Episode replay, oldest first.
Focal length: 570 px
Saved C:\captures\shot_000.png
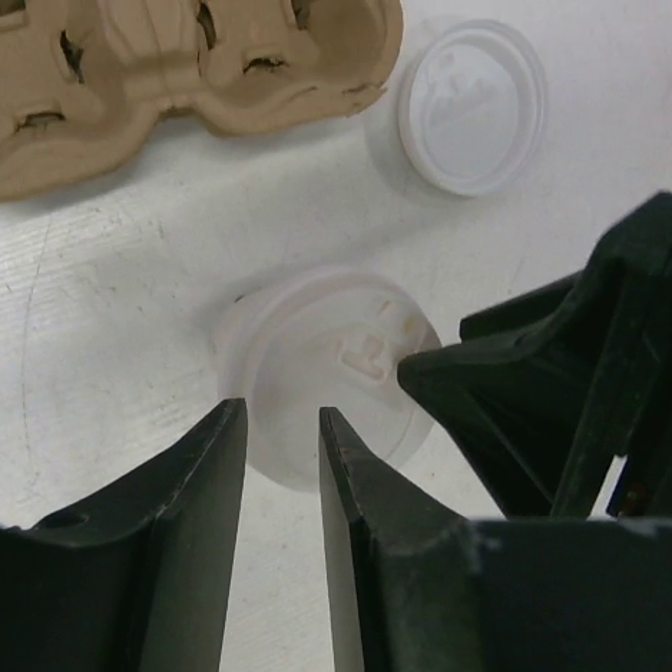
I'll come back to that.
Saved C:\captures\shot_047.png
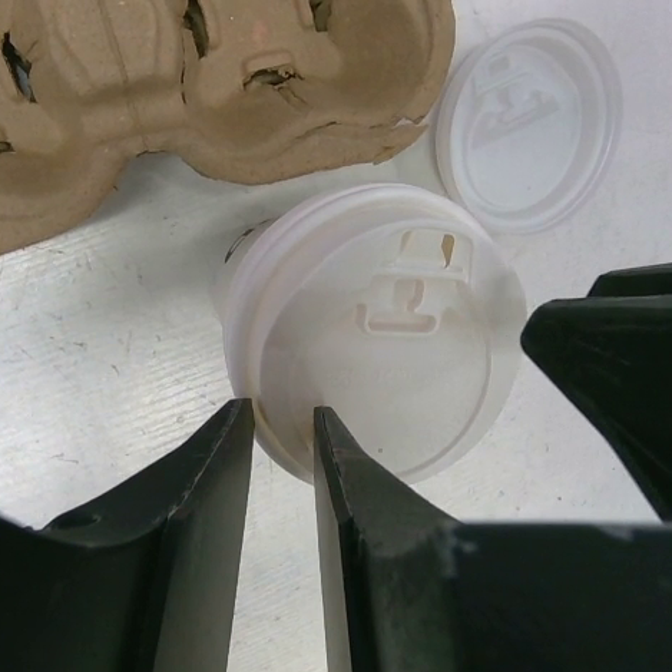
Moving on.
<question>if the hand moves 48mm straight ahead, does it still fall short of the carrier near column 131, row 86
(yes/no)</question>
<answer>yes</answer>
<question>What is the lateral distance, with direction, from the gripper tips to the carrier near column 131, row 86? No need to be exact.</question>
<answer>left: 45mm</answer>
